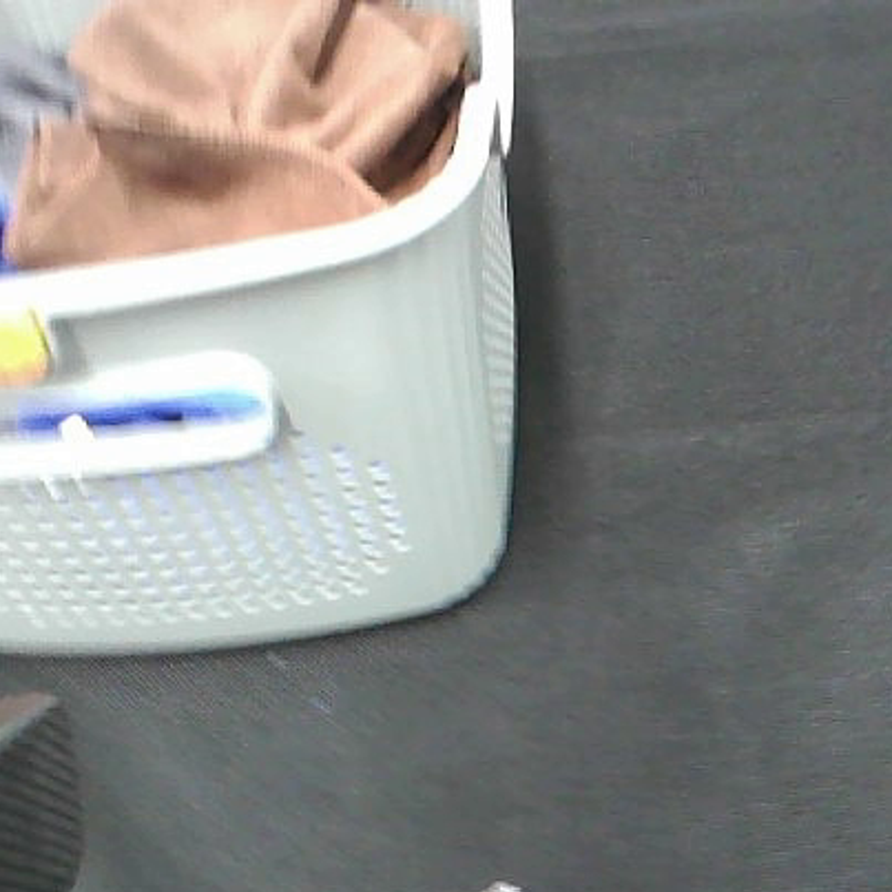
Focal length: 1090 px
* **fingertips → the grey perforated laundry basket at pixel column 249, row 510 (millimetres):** 253
